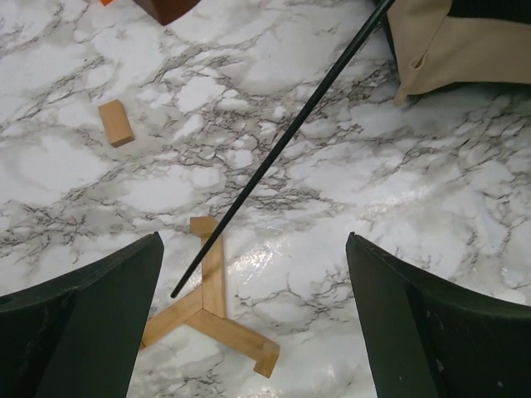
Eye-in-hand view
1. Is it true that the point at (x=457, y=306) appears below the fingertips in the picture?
Yes.
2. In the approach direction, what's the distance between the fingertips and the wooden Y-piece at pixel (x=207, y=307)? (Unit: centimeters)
4.2 cm.
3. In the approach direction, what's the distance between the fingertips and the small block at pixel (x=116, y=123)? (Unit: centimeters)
22.1 cm.
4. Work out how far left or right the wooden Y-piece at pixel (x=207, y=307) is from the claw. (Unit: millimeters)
Left 51 mm.
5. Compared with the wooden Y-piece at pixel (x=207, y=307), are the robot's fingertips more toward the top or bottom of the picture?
Top.
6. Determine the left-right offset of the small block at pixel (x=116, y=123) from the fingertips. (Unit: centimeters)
Left 16.4 cm.
